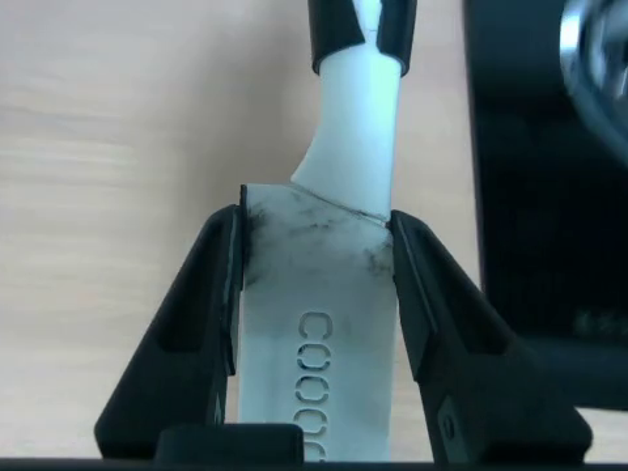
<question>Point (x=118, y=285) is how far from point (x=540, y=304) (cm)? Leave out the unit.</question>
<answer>26.5</answer>
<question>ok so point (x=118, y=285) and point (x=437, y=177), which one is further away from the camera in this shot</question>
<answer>point (x=437, y=177)</answer>
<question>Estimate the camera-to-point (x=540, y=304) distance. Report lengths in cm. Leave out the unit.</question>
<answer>27.6</answer>
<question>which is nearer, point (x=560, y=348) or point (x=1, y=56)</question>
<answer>point (x=560, y=348)</answer>
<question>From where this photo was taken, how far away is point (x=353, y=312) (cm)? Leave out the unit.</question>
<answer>13.2</answer>
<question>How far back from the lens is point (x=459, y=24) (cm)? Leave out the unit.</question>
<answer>35.3</answer>
